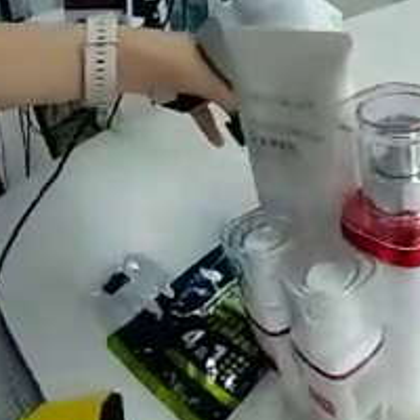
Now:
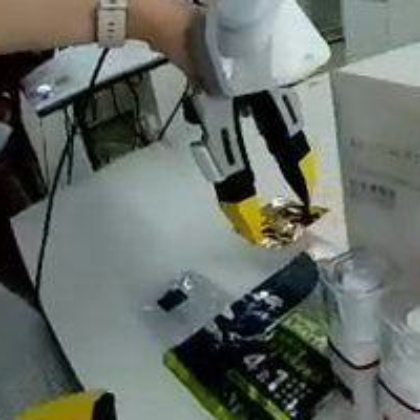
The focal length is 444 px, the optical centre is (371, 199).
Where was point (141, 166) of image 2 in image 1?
[92, 154]
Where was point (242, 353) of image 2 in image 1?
[181, 331]
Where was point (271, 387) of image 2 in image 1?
[210, 363]
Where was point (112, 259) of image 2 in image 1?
[60, 248]
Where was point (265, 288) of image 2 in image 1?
[204, 264]
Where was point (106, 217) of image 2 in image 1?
[55, 207]
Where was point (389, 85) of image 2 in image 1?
[280, 33]
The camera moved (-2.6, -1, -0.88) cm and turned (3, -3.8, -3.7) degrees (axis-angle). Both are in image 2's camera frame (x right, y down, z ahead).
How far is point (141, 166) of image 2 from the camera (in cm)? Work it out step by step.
In image 1: (92, 154)
Lens distortion: too large to triangulate
Depth: about 52.2 cm
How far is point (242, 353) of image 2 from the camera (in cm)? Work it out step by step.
In image 1: (181, 331)
Lens distortion: too large to triangulate
Depth: about 27.5 cm
